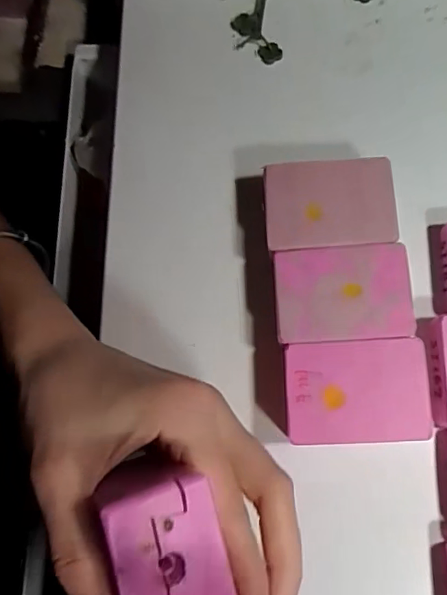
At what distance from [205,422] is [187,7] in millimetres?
282

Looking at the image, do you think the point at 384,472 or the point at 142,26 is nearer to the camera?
the point at 384,472

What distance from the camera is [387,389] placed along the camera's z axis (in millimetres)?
243

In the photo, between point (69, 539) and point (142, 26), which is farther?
point (142, 26)

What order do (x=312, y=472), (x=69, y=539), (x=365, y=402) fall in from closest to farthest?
1. (x=69, y=539)
2. (x=365, y=402)
3. (x=312, y=472)

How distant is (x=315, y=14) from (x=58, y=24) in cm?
22.3

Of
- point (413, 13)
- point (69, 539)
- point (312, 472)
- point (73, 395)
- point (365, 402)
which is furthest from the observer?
point (413, 13)

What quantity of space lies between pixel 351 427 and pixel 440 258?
0.362ft

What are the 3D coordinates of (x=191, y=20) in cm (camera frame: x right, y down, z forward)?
(-2.0, -18.2, 33.8)

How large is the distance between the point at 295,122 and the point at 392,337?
0.151 m

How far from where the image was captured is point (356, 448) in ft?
0.869

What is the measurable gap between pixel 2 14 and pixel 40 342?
0.404 m

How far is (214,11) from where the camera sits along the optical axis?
338 mm

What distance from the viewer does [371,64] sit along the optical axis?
32.3 centimetres

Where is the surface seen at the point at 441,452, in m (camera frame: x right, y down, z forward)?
(0.114, 0.081, 0.256)

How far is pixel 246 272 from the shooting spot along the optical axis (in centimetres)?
29.6

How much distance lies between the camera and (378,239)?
0.849ft

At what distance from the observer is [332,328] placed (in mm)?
251

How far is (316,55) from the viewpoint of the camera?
0.324 metres

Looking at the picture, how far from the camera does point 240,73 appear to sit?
1.075 ft

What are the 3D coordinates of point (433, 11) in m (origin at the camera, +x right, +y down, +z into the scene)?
(0.135, -0.184, 0.317)

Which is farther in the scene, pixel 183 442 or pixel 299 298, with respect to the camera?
pixel 299 298

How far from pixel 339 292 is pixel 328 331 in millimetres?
21
